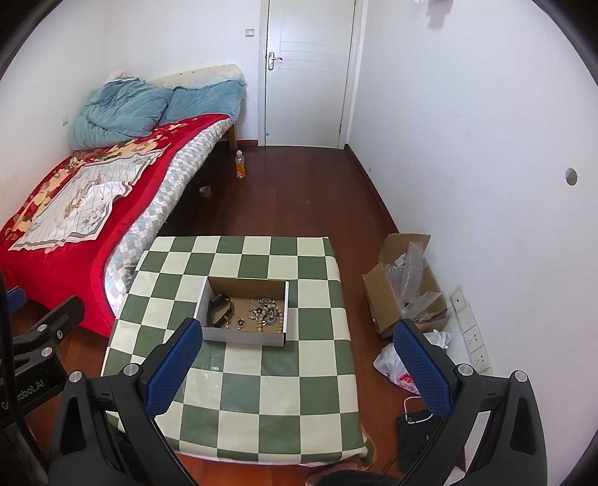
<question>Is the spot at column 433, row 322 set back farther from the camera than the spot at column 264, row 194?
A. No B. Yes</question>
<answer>A. No</answer>
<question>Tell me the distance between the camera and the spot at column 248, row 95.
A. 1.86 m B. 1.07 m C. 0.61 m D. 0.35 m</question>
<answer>A. 1.86 m</answer>
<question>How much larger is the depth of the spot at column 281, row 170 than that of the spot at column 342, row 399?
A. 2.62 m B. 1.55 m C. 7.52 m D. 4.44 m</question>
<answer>B. 1.55 m</answer>
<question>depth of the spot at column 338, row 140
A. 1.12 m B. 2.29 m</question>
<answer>B. 2.29 m</answer>
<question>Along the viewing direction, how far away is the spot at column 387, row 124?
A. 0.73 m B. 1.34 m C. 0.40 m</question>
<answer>B. 1.34 m</answer>
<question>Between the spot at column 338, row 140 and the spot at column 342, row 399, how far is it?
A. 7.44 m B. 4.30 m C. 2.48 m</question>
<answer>C. 2.48 m</answer>
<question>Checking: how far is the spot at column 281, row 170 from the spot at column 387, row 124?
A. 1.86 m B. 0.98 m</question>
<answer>B. 0.98 m</answer>
